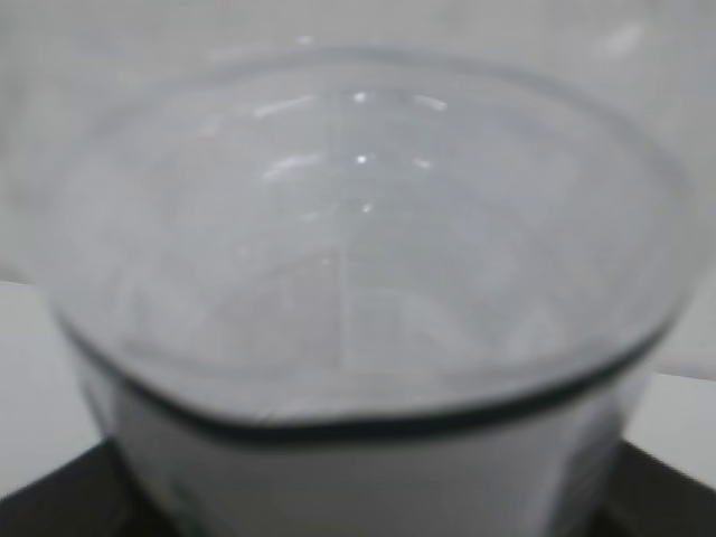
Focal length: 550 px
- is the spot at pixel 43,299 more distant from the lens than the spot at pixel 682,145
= Yes.
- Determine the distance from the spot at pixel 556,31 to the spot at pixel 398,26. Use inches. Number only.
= 4.0
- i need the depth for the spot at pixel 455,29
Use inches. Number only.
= 14.3
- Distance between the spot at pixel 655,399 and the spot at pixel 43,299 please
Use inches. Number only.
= 18.8
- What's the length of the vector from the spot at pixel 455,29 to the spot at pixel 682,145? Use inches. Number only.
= 6.9
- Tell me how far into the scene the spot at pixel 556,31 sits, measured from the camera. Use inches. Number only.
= 14.0
